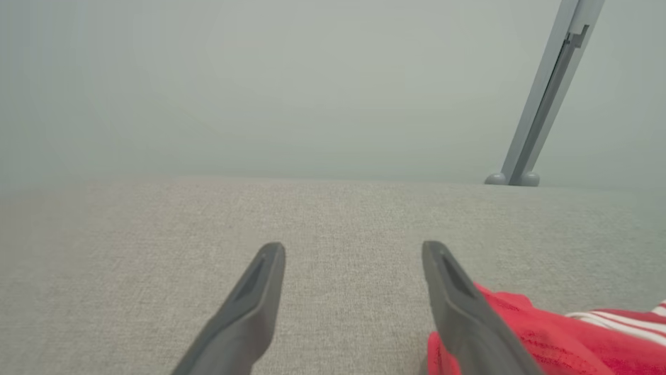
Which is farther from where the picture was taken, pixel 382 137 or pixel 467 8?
pixel 382 137

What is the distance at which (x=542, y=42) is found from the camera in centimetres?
55.5

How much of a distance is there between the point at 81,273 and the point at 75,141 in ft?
1.573

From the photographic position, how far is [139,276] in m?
0.228

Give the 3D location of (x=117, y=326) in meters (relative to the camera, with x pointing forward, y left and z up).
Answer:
(0.193, 0.121, -0.078)

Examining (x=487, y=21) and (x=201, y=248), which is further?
(x=487, y=21)

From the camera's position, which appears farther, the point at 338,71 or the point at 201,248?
the point at 338,71

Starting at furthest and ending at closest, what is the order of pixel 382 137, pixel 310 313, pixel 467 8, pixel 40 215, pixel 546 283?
1. pixel 382 137
2. pixel 467 8
3. pixel 40 215
4. pixel 546 283
5. pixel 310 313

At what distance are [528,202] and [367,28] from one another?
356 mm

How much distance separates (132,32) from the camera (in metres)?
0.534

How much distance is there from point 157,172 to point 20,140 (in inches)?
8.53

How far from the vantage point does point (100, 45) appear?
540 mm

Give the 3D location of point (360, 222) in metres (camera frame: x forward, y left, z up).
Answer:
(0.286, -0.023, -0.030)

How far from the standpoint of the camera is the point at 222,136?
2.023 feet

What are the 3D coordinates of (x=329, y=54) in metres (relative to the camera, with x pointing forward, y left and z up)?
(0.558, 0.004, 0.201)

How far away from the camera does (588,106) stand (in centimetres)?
61.3

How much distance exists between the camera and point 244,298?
0.266 feet

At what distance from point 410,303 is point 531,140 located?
57.9 centimetres

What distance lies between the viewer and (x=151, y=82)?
1.869 ft

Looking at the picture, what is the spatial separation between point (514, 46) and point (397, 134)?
0.228 m

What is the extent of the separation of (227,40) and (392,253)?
44.1cm

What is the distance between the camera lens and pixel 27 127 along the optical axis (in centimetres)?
59.6

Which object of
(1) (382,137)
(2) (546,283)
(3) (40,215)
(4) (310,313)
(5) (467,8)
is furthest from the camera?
(1) (382,137)
